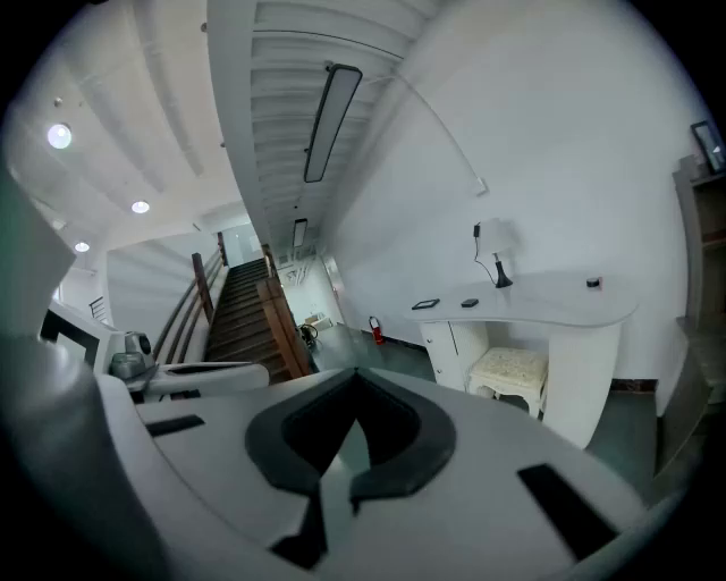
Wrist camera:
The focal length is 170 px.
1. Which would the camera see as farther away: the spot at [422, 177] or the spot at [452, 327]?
spot at [422, 177]
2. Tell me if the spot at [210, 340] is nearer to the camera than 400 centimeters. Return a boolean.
True
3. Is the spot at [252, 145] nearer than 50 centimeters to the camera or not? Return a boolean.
False
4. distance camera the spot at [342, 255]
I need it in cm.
329.7
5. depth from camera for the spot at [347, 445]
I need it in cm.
105.7
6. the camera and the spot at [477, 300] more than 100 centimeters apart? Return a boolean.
False
